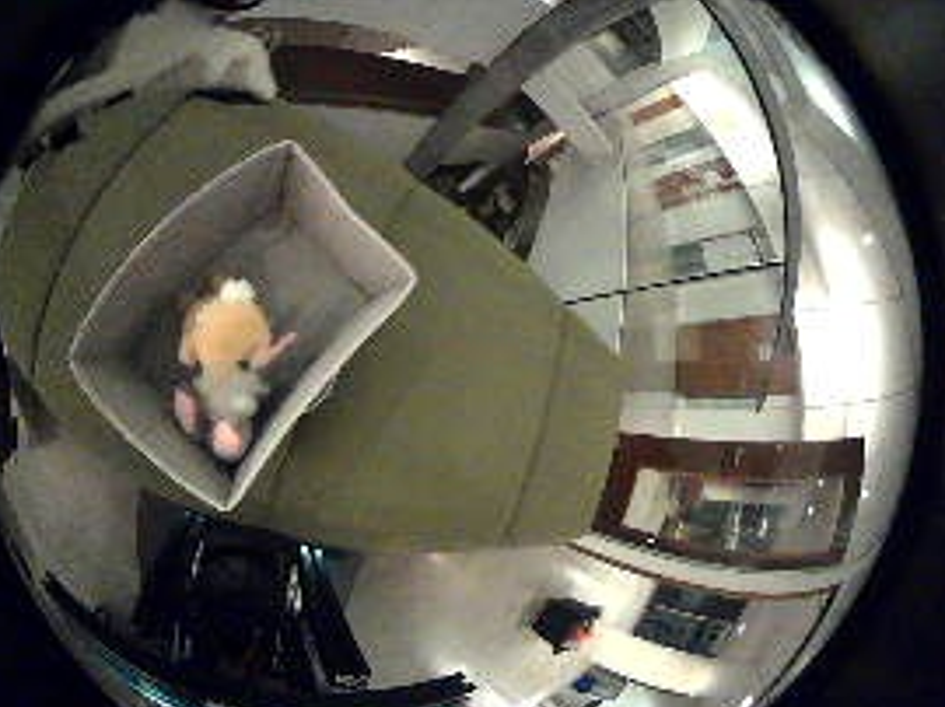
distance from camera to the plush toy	21 cm
